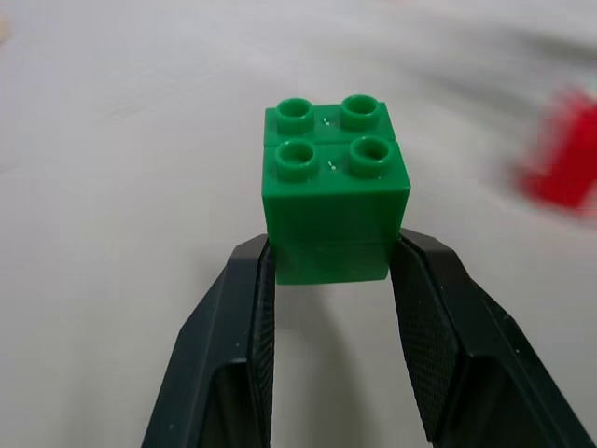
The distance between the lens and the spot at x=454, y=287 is 68 mm.
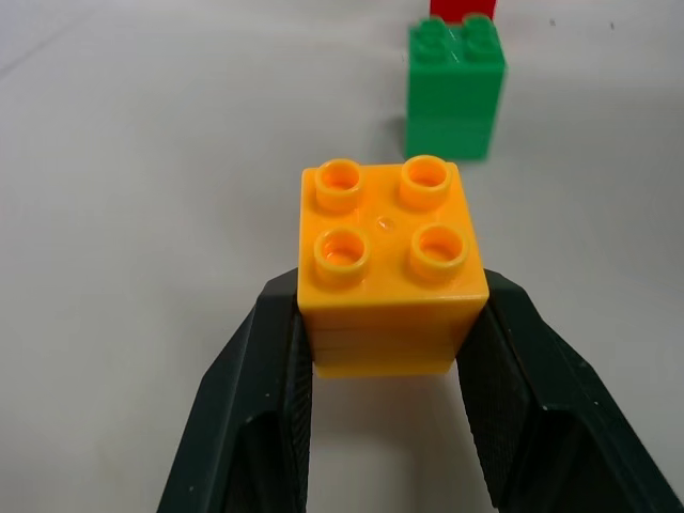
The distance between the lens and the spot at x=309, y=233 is 82 mm.
